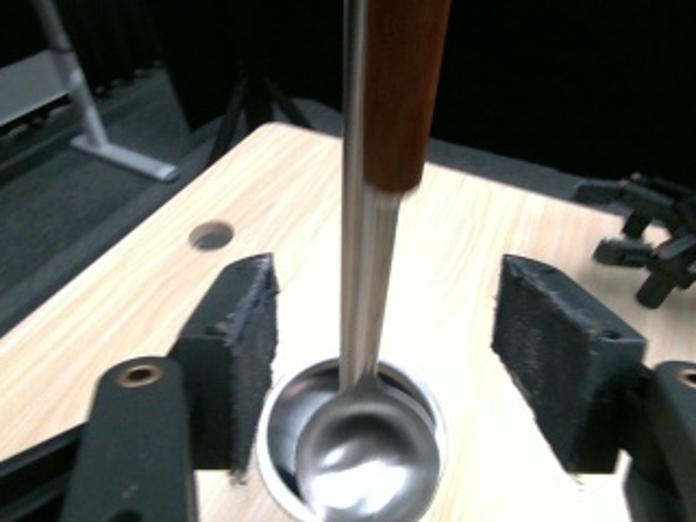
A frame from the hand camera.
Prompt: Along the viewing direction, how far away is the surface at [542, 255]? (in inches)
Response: 20.7in, roughly.

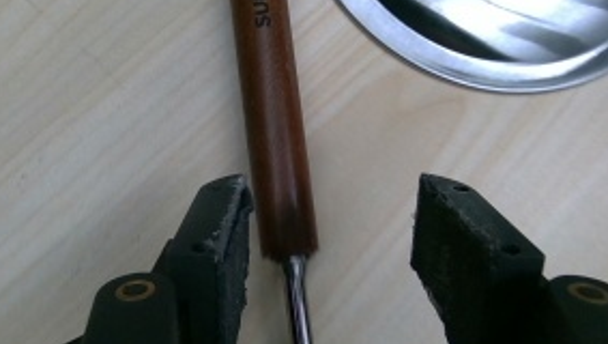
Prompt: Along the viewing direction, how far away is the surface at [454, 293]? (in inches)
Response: 3.3in, roughly.

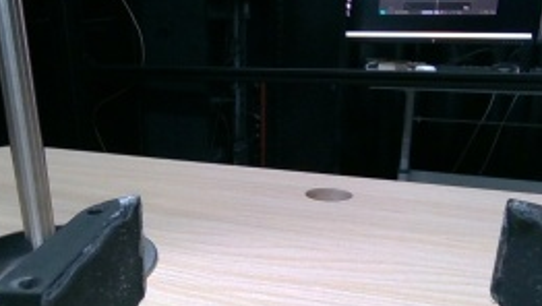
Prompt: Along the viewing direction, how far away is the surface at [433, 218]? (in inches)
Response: 16.1in, roughly.

